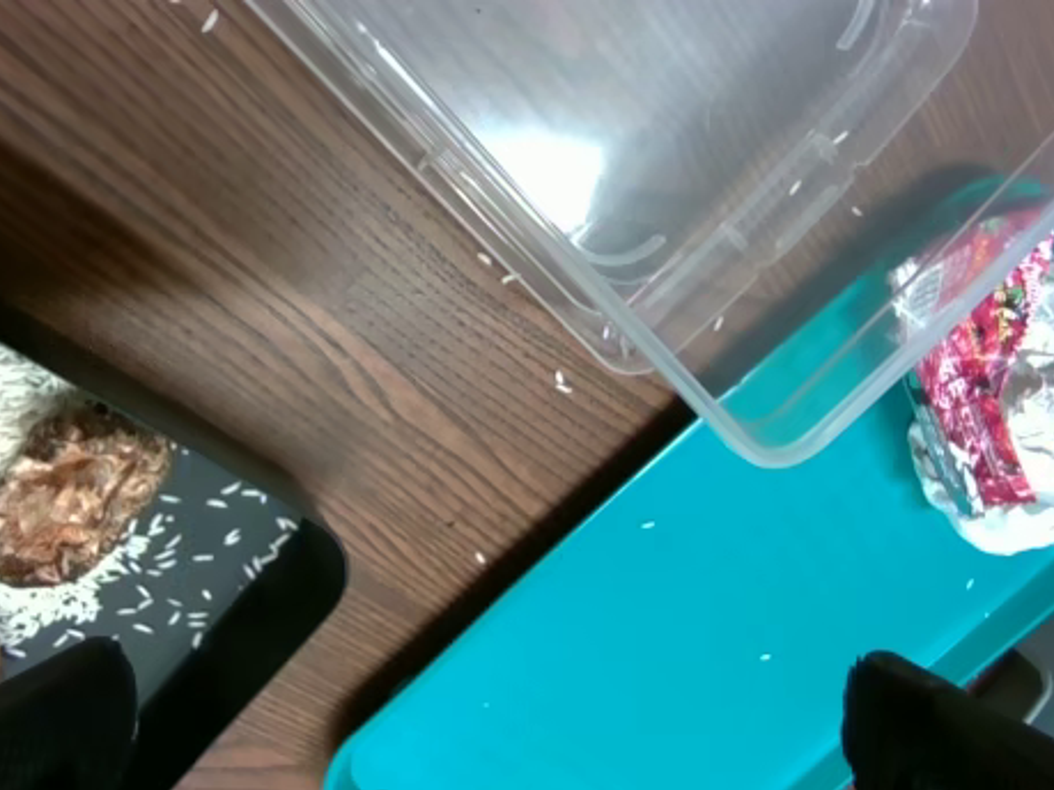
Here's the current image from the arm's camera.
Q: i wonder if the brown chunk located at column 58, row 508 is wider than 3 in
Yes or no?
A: no
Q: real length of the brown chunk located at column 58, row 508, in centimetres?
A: 6.4 cm
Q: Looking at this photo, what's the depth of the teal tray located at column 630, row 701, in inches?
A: 14.8 in
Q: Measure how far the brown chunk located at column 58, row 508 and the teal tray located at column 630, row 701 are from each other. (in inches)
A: 11.0 in
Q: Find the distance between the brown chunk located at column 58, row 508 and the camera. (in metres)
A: 0.218 m
